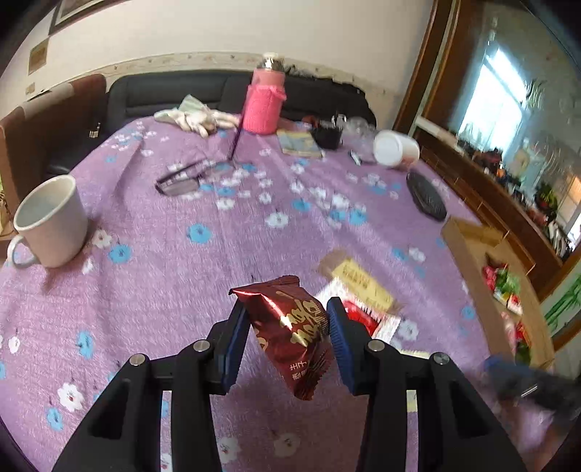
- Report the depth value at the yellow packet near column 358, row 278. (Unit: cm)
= 20.3
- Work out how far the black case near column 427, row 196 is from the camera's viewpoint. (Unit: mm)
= 343
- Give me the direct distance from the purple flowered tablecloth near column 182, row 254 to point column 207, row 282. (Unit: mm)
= 40
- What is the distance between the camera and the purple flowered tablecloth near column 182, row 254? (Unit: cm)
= 19.0
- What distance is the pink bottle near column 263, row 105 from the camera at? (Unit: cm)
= 39.5
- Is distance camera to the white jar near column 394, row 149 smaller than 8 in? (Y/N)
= N
